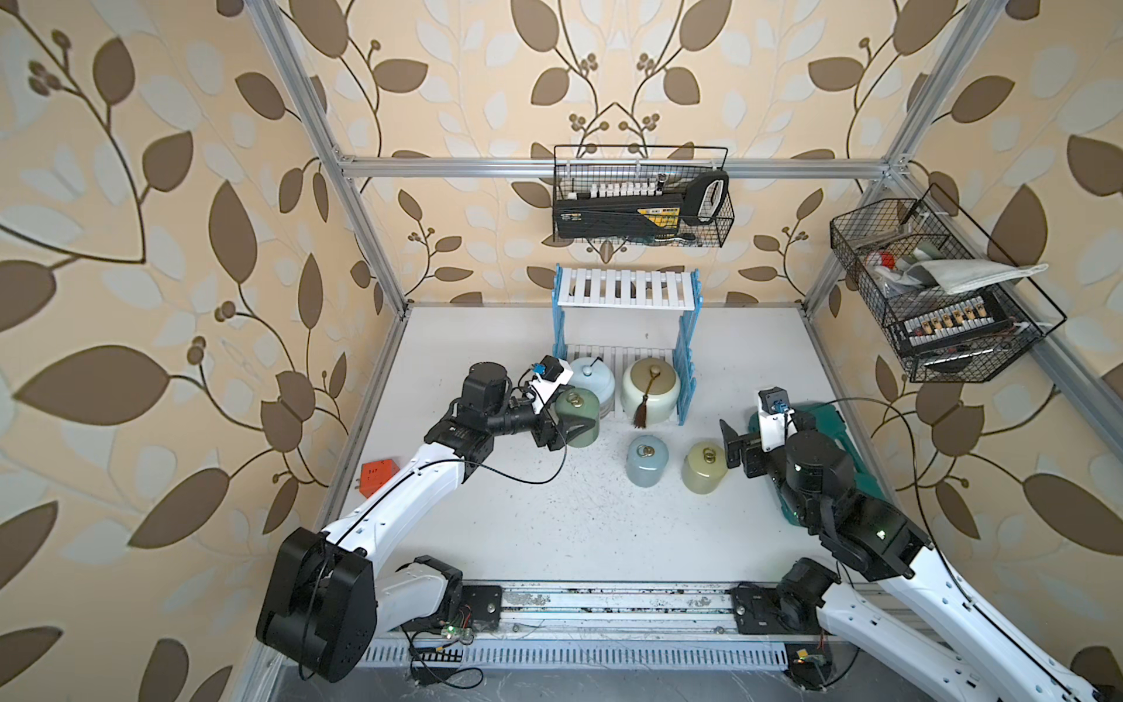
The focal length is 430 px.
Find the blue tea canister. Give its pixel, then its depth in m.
(647, 456), 0.845 m
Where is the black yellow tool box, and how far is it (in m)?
(605, 215), 0.843 m
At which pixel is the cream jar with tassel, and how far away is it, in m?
(651, 387), 0.907 m
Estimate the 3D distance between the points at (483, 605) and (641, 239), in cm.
75.2
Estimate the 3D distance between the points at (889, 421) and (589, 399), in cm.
70.6
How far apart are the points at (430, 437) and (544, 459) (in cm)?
39.2
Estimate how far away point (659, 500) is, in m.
0.882
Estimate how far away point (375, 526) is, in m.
0.458
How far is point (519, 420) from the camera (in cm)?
68.8
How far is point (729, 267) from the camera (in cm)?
116.5
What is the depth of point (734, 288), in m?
1.212
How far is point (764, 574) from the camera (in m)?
0.800
